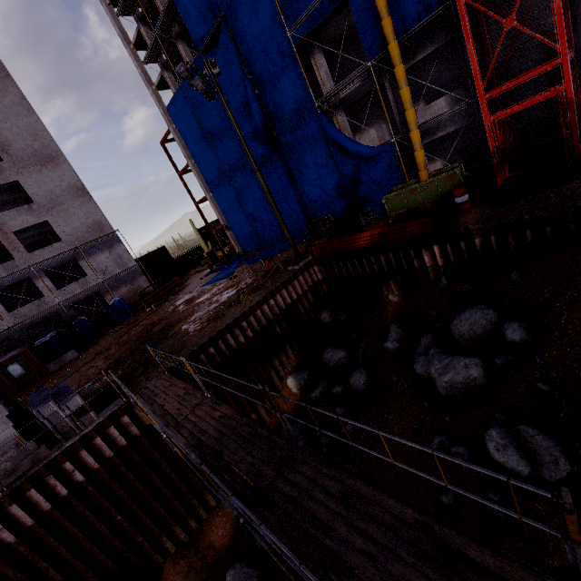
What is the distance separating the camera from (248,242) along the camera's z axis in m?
31.2

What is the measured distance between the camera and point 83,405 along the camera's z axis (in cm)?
1055

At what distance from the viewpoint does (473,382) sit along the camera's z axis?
8266 mm

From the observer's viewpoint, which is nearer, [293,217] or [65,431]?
[65,431]

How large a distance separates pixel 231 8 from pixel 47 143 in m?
22.6

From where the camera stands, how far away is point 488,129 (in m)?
12.7

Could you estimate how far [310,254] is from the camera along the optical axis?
1695 centimetres

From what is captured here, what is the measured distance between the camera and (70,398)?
10469 mm

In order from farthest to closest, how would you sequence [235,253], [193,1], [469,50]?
[235,253], [193,1], [469,50]

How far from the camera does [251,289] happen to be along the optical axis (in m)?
17.7

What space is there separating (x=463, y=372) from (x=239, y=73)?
23.1 metres

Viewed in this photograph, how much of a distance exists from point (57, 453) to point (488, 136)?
1993 cm

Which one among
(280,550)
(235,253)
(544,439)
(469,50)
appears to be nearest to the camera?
(280,550)

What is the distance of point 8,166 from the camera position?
26.6m

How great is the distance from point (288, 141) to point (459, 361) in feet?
61.5

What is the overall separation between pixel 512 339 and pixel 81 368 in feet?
76.3

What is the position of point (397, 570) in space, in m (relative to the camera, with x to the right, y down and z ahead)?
(1.18, 3.09, 3.20)

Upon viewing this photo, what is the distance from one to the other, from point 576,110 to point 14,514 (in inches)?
923

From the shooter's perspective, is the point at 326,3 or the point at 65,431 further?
the point at 326,3

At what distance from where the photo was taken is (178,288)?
108ft

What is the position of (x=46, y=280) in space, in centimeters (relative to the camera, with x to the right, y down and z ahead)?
(-2335, -100, 2783)

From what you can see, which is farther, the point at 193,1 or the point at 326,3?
the point at 193,1

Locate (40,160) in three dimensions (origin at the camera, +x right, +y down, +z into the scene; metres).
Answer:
(-24.12, -12.56, 28.02)
